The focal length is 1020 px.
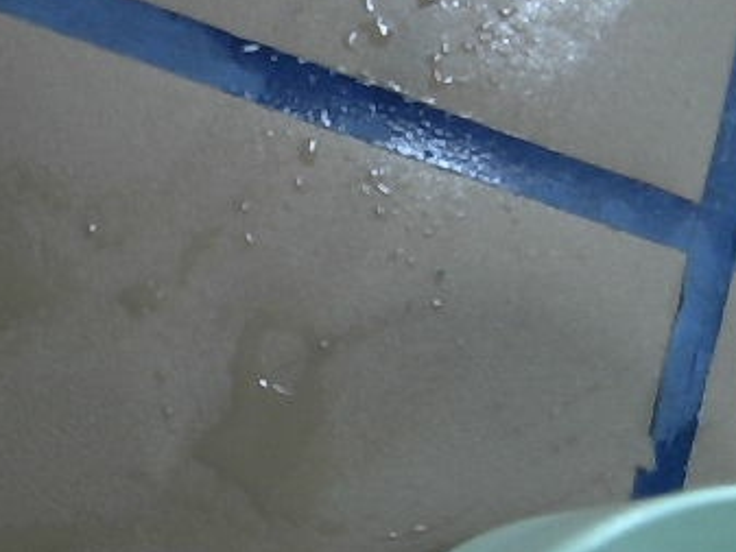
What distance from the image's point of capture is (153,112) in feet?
0.544

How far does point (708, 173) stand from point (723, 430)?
0.048 m

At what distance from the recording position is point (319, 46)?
17.7 cm

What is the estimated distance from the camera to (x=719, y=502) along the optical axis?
160mm

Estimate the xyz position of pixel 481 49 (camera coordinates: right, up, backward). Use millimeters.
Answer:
(20, 40, -187)

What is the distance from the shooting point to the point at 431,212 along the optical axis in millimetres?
181

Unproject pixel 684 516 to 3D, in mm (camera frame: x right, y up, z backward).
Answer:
(50, -38, -167)

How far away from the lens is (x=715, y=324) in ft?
0.653

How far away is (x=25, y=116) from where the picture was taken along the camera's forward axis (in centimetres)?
15.9

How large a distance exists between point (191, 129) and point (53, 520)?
68 mm

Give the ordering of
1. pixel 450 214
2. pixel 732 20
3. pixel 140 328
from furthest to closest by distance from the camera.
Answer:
1. pixel 732 20
2. pixel 450 214
3. pixel 140 328

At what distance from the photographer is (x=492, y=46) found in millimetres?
188

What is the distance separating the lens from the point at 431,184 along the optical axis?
7.15 inches

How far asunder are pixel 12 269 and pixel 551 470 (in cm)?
10.0

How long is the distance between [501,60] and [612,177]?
0.030m

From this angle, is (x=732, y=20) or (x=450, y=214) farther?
(x=732, y=20)

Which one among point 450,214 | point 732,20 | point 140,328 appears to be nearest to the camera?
point 140,328

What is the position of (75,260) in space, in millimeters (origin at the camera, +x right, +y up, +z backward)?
(-47, 3, -160)

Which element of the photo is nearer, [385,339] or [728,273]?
[385,339]

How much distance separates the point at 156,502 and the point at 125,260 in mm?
40

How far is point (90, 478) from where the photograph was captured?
0.158m

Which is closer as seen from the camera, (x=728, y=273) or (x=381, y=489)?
(x=381, y=489)

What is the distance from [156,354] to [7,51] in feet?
0.178
